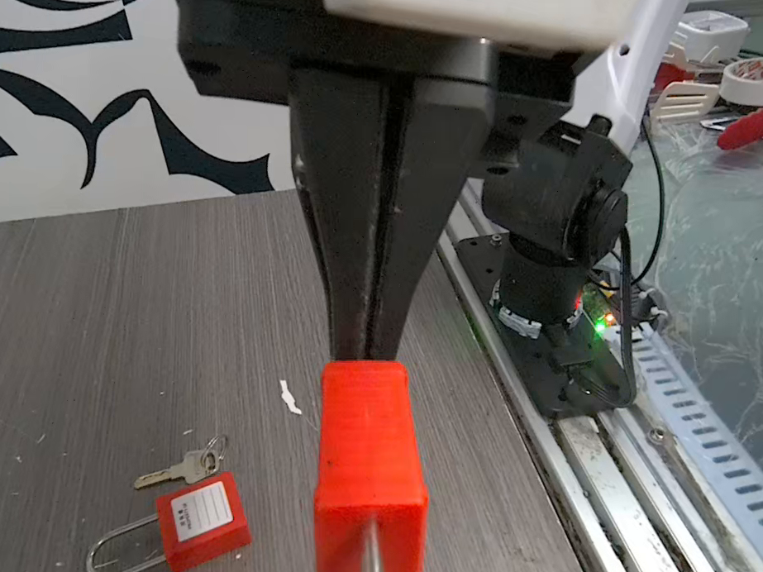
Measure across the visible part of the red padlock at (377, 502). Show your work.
Real size: about 2.0 cm
Opposite edges: (314, 502), (428, 502)
Size in pixels = 428 - 314 = 114 px
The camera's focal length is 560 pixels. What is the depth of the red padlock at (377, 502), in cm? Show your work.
Depth = focal length * real size / size in pixels = 560 * 2.0 / 114 = 9.8 cm
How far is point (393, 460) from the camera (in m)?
0.10
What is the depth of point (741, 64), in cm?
70.4
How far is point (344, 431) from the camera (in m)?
0.11
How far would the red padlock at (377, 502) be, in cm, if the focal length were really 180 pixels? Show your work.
Depth = focal length * real size / size in pixels = 180 * 2.0 / 114 = 3.2 cm
